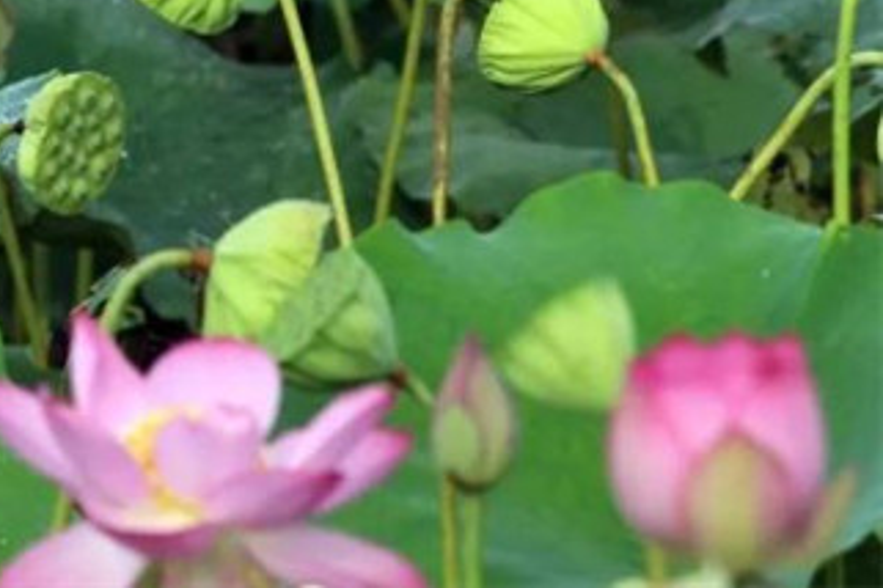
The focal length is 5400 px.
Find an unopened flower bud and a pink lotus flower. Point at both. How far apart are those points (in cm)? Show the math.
Unopened flower bud: at (474, 421), depth ≈ 247.4 cm
Pink lotus flower: at (724, 451), depth ≈ 224.7 cm
Offset across the image ≈ 8.4 cm
Depth offset = 247.4 - 224.7 = 22.7 cm
Distance = √(offset across the image² + depth offset²) = √(8.4² + 22.7²) = 24.2 cm
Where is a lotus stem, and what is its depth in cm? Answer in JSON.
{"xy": [301, 64], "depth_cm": 330.3}
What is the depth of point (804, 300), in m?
3.120
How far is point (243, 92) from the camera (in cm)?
412.1
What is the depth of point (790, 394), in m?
2.247
